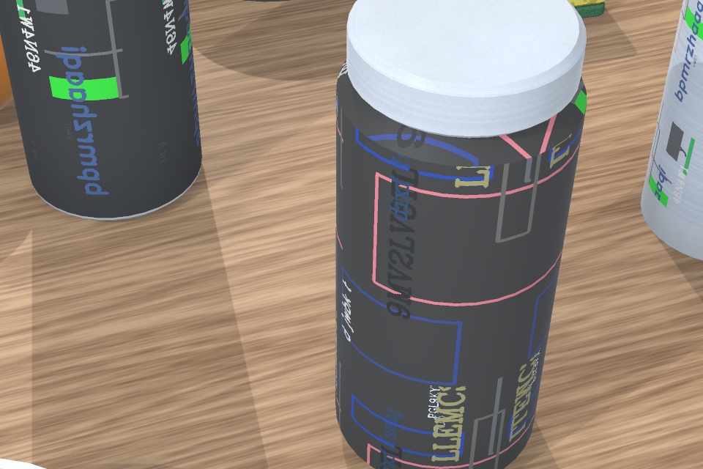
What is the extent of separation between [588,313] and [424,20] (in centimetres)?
17.0

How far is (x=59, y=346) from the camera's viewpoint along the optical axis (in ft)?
1.399

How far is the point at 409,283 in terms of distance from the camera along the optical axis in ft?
1.064

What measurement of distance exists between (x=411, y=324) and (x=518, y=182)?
0.054 metres

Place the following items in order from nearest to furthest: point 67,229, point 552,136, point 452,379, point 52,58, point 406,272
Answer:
1. point 552,136
2. point 406,272
3. point 452,379
4. point 52,58
5. point 67,229

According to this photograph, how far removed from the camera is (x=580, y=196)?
487 millimetres

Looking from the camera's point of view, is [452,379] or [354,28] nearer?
[354,28]

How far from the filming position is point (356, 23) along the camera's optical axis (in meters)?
0.303

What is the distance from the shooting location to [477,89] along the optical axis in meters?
0.285

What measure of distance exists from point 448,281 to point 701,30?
0.149 metres

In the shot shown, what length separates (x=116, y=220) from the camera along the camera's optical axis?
18.61 inches

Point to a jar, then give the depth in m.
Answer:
(451, 222), 0.307 m

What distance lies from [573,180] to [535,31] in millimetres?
43

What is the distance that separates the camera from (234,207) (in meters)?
0.480

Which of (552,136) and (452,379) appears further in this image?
(452,379)

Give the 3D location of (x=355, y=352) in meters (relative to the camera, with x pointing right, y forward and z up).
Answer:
(0.001, 0.358, -0.033)

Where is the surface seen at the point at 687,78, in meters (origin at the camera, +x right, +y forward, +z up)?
(0.113, 0.426, 0.052)

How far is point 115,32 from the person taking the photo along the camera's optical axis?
41.6cm
